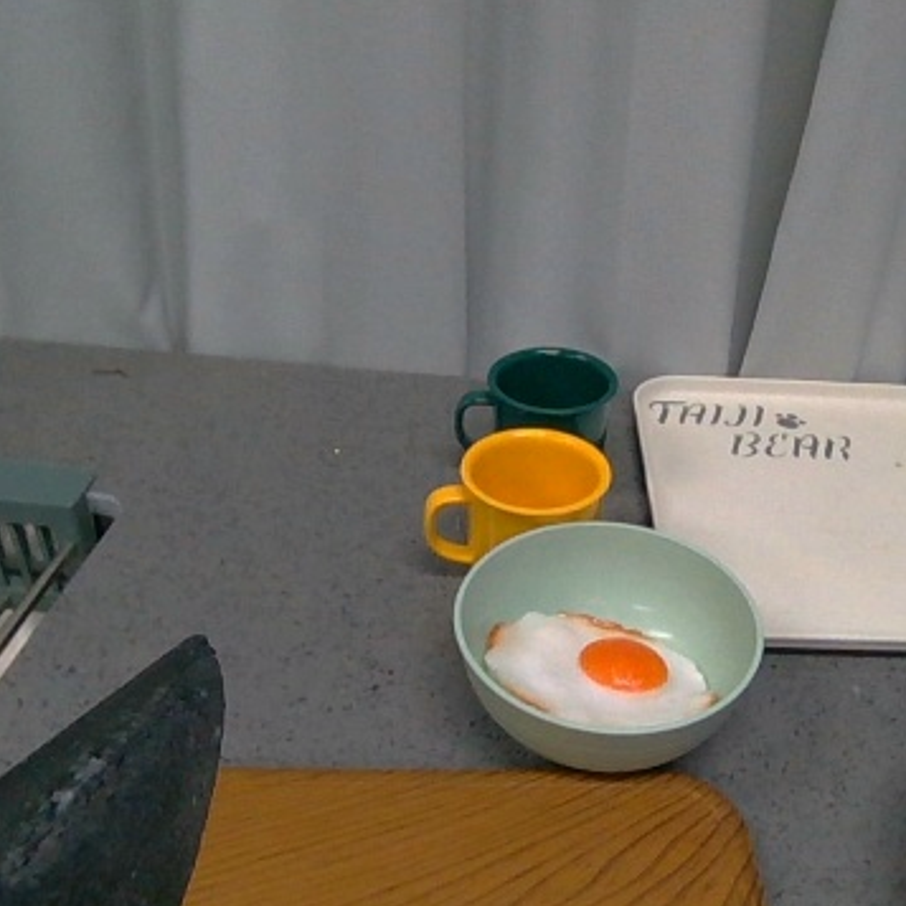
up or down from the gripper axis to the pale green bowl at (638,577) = down
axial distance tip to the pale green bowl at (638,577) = 0.326 metres
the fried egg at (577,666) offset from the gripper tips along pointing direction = 0.274 metres
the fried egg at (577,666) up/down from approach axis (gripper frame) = 0.228 metres down
